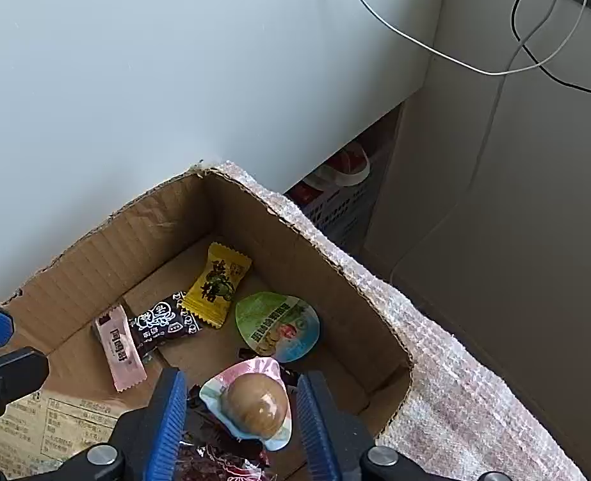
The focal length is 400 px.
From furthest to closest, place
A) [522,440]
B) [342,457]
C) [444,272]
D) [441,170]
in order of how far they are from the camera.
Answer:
1. [444,272]
2. [441,170]
3. [522,440]
4. [342,457]

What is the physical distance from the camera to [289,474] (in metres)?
0.18

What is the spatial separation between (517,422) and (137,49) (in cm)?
32.6

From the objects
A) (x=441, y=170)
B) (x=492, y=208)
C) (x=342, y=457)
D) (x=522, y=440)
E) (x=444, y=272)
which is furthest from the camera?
(x=444, y=272)

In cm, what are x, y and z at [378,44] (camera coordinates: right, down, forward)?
(9.7, -21.7, 39.6)

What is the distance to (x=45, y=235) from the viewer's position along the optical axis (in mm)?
224

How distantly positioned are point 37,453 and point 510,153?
605mm

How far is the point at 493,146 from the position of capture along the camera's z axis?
51.0 cm

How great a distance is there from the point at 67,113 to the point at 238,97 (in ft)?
0.46

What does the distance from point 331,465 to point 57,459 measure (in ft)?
0.51

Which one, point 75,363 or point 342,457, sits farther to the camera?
point 75,363

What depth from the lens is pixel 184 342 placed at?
0.22m

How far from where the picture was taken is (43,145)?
188 millimetres

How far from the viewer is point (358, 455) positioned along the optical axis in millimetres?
78

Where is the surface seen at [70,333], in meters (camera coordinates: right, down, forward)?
(-0.145, 0.058, 0.222)

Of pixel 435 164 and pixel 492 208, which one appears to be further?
pixel 435 164

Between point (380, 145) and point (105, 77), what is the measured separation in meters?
0.54

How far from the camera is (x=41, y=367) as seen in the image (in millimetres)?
116

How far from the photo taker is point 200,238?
0.856 feet

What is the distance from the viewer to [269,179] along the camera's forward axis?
16.16 inches

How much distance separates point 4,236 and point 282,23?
251 mm

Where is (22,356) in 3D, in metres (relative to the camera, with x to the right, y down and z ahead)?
(-0.093, 0.039, 0.108)
